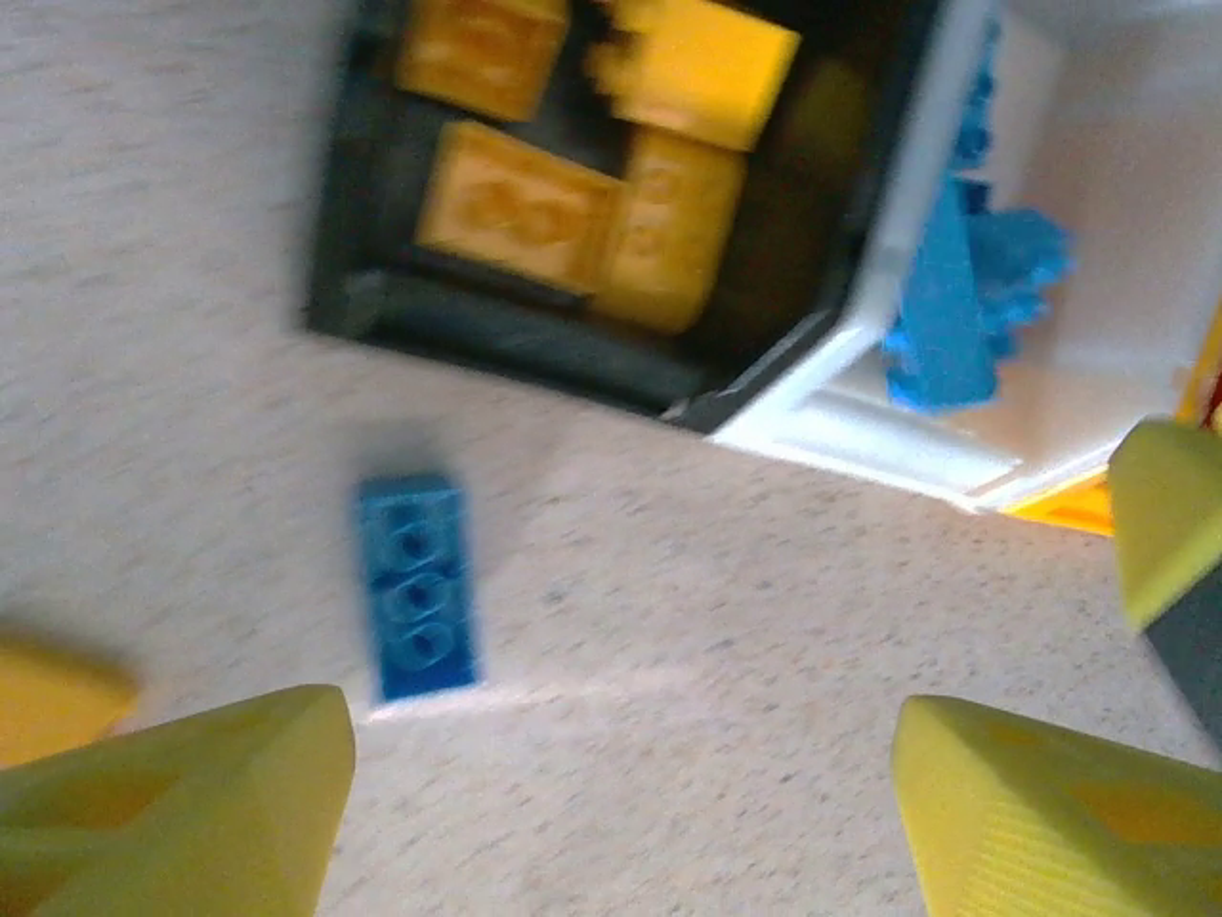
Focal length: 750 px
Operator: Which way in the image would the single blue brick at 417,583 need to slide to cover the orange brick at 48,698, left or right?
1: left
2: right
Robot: 1: left
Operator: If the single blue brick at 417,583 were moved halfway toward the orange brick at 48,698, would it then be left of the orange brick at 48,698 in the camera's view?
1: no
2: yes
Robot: 1: no
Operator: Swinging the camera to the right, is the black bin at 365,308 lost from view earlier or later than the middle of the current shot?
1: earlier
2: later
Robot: 1: earlier
